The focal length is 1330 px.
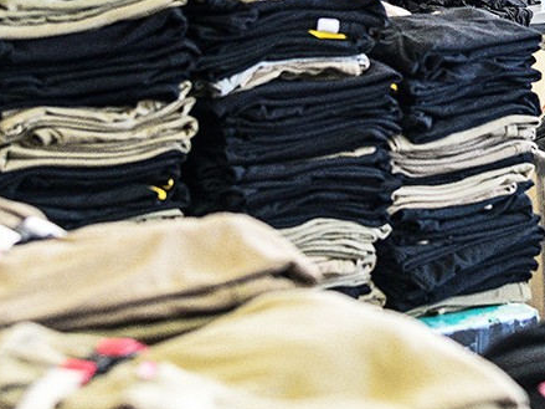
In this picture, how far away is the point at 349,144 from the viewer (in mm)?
2471

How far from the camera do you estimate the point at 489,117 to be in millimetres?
2609

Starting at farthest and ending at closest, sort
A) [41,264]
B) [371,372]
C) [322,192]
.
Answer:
[322,192], [41,264], [371,372]

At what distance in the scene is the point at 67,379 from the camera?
3.40ft

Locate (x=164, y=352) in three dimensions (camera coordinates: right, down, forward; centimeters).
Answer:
(-9, 12, 109)

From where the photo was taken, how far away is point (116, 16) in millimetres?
2175

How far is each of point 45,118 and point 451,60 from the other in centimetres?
81

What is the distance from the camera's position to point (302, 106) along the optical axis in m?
2.41

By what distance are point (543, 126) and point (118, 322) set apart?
287 cm

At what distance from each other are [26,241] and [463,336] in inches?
54.4

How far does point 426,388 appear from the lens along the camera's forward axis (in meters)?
0.97

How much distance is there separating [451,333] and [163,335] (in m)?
1.46

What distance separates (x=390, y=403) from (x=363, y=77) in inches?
60.4

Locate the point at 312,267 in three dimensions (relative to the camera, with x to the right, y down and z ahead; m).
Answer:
(0.04, 0.06, 1.29)

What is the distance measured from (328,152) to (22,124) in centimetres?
59

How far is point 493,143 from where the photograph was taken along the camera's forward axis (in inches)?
104

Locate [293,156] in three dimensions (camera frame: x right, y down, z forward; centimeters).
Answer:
(4, -9, 243)

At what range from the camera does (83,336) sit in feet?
3.83

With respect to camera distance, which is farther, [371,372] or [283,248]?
[283,248]

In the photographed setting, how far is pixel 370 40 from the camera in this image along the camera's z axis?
2.45 metres

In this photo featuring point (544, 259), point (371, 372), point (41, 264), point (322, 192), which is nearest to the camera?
point (371, 372)
